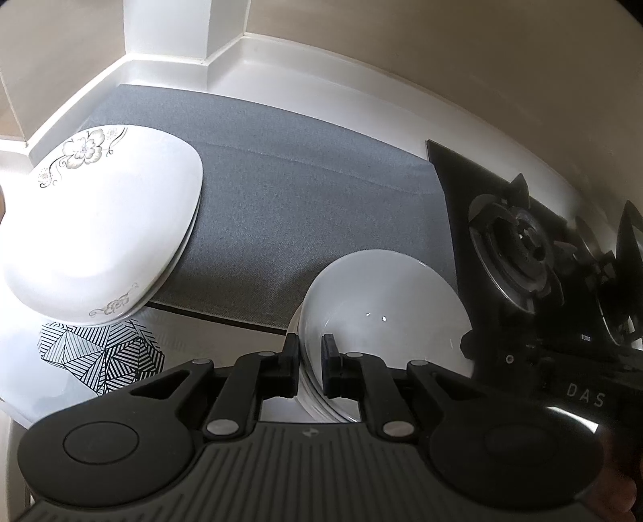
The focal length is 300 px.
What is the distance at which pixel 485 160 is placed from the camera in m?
0.489

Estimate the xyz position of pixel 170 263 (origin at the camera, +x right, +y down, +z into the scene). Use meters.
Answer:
(-0.112, -0.005, 0.215)

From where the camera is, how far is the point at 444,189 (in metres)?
0.394

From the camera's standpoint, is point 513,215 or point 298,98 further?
point 298,98

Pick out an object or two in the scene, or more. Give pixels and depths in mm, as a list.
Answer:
- grey mat [306,201]: 317 mm
- black-and-white patterned dish [101,353]: 192 mm

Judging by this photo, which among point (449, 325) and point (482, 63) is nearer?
point (449, 325)

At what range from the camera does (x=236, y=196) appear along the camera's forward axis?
0.977ft

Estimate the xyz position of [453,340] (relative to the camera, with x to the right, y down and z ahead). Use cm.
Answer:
(9.2, 4.8, 18.1)

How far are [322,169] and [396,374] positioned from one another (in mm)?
295

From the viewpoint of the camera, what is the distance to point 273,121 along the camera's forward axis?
36.1 cm

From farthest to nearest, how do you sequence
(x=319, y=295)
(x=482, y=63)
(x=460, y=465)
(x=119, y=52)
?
(x=482, y=63) → (x=119, y=52) → (x=319, y=295) → (x=460, y=465)

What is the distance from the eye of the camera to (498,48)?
332 mm

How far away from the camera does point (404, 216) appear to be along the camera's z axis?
343 millimetres

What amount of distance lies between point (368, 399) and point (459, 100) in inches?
22.78

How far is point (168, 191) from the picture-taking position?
244mm

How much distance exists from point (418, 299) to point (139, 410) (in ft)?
0.582

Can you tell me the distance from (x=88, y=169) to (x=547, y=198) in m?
0.830

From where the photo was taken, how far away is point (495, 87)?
0.402 m
